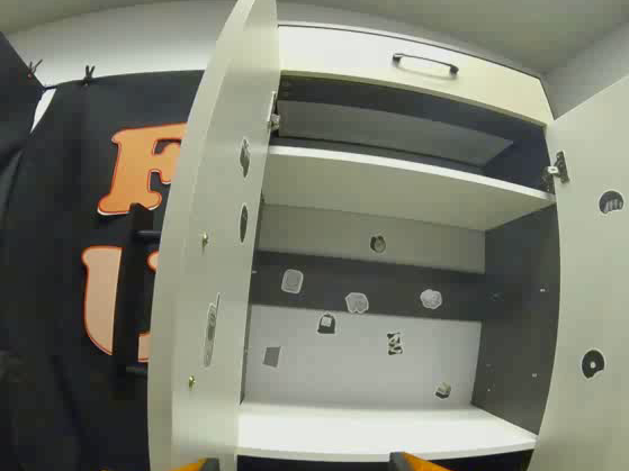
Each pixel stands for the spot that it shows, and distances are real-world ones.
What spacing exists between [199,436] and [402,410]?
1.676 ft

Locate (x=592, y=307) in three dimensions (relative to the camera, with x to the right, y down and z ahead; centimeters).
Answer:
(37.4, 8.7, 36.9)

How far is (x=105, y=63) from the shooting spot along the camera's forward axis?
1181mm

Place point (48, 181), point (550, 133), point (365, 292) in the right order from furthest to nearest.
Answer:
point (48, 181), point (365, 292), point (550, 133)

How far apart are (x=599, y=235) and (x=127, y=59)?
1.635 metres

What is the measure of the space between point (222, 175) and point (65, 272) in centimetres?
95.0

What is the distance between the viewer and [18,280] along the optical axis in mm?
855

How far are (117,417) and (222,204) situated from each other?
0.963m

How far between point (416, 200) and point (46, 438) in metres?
1.312

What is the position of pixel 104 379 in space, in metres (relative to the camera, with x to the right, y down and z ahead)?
(-0.613, 0.444, 0.830)

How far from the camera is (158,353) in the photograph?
0.164 m

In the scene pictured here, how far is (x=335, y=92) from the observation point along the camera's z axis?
2.021 feet

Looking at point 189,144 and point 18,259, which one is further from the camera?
point 18,259

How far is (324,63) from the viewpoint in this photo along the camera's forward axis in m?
0.575

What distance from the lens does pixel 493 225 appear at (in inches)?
27.76

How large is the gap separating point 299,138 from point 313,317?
448 millimetres

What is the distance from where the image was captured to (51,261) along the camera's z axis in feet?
2.943

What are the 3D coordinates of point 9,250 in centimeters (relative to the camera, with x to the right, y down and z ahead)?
(-99.0, -0.7, 87.0)

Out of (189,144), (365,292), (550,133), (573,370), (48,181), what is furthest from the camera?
(48,181)

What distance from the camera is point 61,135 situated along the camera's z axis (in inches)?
40.23

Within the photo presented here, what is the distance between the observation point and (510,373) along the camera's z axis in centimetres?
53.0

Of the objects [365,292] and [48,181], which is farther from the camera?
[48,181]

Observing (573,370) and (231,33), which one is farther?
(573,370)
